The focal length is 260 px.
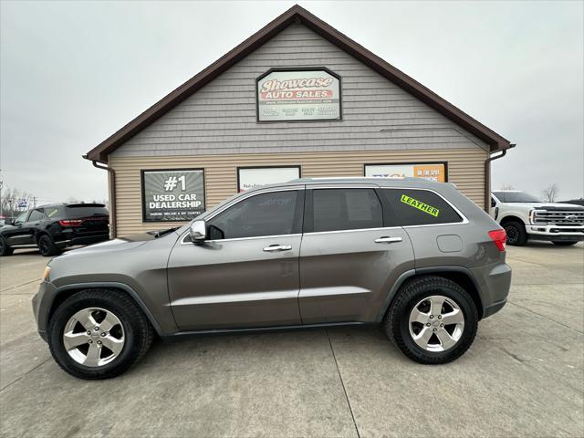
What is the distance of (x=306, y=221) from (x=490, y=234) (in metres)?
1.76

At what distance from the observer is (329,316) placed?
238 centimetres

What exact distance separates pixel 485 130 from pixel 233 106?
7.48 metres

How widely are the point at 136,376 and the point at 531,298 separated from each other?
5220 mm

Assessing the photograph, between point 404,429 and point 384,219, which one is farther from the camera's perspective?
point 384,219

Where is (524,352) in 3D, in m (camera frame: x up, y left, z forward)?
(-1.30, -2.25, 2.54)

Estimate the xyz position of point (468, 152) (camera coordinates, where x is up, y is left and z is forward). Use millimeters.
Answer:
(2019, -5390, 7973)

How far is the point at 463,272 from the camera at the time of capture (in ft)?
7.88

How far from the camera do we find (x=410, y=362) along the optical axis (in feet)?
7.86

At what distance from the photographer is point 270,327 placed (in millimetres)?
2377

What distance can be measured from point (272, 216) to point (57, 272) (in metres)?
1.92

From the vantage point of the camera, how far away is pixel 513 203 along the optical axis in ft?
29.0

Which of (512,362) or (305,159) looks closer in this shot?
(512,362)

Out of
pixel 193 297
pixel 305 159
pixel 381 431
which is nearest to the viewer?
pixel 381 431

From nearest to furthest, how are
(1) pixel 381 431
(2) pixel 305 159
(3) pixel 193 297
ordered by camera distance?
(1) pixel 381 431
(3) pixel 193 297
(2) pixel 305 159

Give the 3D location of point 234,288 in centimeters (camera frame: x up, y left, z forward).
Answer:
(-61, 50, 230)

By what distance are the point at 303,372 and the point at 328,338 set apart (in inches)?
25.6

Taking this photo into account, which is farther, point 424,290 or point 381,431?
point 424,290

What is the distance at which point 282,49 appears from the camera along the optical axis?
7949 mm

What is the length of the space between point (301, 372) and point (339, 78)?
8059 mm

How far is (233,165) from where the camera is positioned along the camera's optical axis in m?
7.79

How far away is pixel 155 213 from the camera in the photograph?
782cm

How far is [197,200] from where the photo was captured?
7770 millimetres
